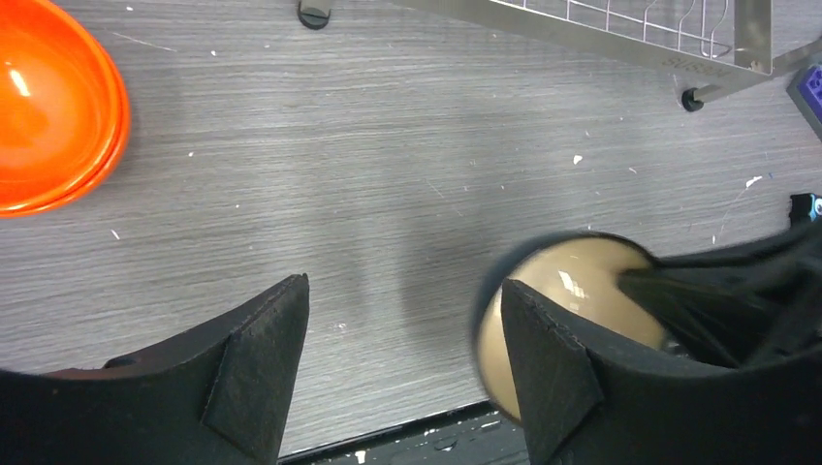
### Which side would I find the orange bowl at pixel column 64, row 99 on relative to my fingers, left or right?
left

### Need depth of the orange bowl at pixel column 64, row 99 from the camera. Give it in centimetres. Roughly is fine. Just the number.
22

